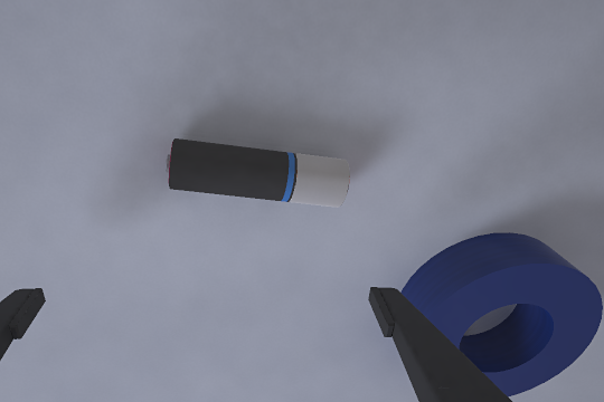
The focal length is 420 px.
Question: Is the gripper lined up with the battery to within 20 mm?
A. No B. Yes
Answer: A

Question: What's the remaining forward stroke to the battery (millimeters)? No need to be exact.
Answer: 8 mm

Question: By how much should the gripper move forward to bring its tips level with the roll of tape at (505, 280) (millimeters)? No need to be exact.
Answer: 6 mm

